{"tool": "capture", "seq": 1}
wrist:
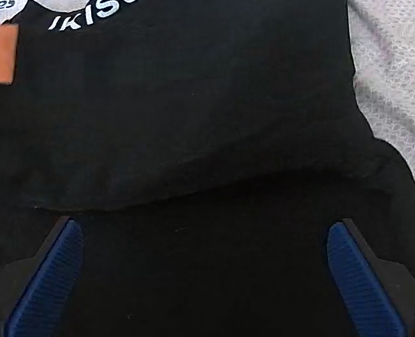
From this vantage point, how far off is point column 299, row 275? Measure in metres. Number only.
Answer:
0.153
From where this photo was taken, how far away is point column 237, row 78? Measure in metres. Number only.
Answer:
0.221
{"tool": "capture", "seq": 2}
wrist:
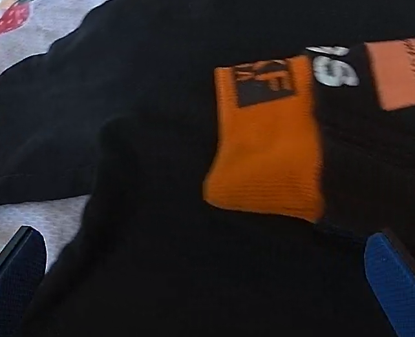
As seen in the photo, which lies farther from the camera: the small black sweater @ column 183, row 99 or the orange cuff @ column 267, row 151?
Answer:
small black sweater
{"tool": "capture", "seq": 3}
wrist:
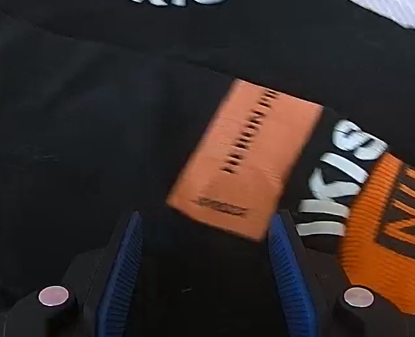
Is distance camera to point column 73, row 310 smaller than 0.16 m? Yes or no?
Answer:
Yes.
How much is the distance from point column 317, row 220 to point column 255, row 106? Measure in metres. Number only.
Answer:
0.059
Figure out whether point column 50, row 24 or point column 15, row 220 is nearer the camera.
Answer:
point column 15, row 220
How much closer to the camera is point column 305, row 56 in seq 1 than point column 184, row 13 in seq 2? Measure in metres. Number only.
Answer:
0.035
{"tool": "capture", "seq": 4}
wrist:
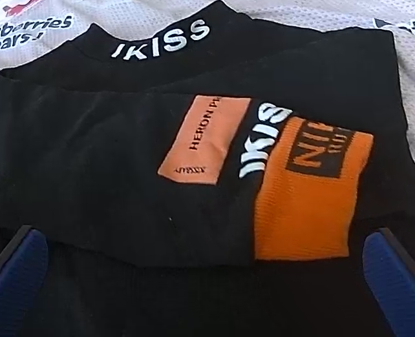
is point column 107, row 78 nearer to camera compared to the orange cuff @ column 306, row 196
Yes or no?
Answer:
No.
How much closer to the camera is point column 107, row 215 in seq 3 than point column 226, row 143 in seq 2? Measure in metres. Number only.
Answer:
0.044
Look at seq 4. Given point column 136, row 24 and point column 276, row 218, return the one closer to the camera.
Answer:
point column 276, row 218
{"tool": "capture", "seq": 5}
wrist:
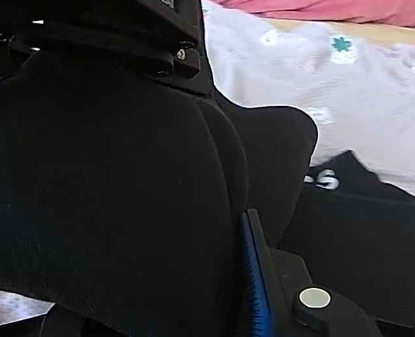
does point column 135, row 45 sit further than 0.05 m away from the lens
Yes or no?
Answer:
Yes.
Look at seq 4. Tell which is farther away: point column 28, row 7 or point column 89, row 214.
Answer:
point column 28, row 7
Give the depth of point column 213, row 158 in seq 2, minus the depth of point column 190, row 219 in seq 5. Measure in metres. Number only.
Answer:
0.097
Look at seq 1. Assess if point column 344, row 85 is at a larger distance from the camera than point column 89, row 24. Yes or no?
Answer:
No.
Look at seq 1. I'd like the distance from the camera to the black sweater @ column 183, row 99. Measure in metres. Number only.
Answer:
0.224
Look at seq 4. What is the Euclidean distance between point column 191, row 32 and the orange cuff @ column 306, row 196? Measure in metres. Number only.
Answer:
0.203
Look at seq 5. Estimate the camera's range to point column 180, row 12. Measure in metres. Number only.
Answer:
0.096
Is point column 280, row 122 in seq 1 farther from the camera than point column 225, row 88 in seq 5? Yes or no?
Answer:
No.
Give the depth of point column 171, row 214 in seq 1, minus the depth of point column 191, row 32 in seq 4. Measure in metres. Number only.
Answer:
-0.151
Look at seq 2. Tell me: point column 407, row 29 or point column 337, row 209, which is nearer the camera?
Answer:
point column 337, row 209
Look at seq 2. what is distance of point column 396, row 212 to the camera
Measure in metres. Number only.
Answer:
0.151
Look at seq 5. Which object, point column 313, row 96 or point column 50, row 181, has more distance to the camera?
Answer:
point column 313, row 96
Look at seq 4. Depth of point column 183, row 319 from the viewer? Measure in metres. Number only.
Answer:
0.183
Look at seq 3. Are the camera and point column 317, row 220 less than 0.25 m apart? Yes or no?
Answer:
Yes.
